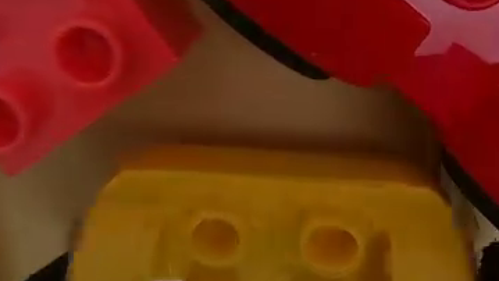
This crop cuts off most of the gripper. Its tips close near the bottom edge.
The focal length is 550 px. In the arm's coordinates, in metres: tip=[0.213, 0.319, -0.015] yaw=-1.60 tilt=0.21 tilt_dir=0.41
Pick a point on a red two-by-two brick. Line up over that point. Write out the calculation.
Red two-by-two brick: at (22, 10)
Spot straight below the gripper: (288, 276)
Offset right in the picture ≈ -0.033 m
Offset up in the picture ≈ 0.049 m
Picture right, in the arm's axes = (cos(yaw), sin(yaw)) = (cos(-1.60), sin(-1.60)) = (-0.029, -1.000)
Picture up, in the arm's axes = (-sin(yaw), cos(yaw)) = (1.000, -0.029)
Move = offset right × picture right + offset up × picture up = -0.033 × (-0.029, -1.000) + 0.049 × (1.000, -0.029) = (0.050, 0.032) m
Target = tip + move = (0.213, 0.319) + (0.050, 0.032) = (0.263, 0.351) m
Distance to move = √(0.050² + 0.032²) = 0.059 m
Lined up to begin with (within 0.02 m)? 0.059 ≥ 0.02, so no
